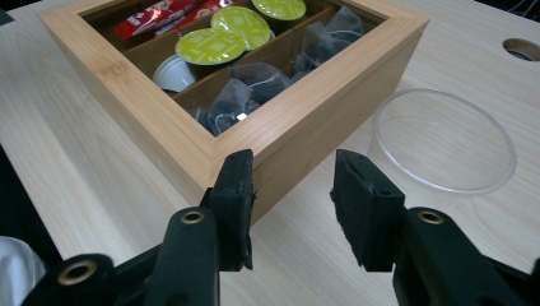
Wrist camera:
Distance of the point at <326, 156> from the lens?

Close to 24.8 centimeters.

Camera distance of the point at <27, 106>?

It's about 28.3 centimeters away.

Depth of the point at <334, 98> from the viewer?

Its depth is about 17.8 centimeters.

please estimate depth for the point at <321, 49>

Maybe 22.7 centimeters.

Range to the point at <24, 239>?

26.3 centimeters.

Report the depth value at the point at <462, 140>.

The depth is 17.0 centimeters.

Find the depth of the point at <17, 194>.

About 27.7 centimeters.

